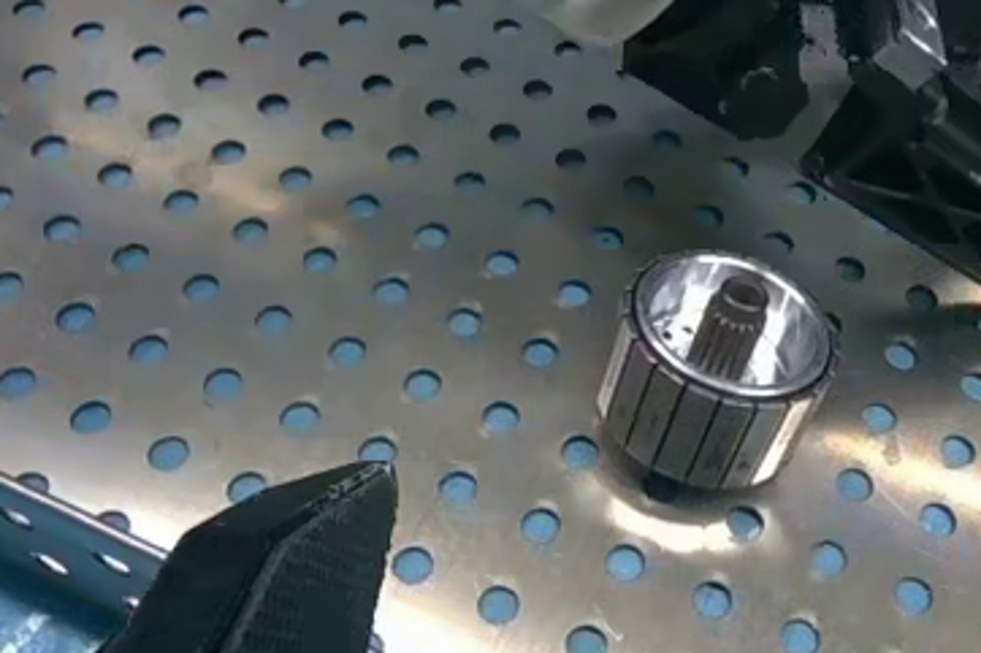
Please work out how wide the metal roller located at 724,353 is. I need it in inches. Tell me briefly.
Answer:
Roughly 1.3 in.
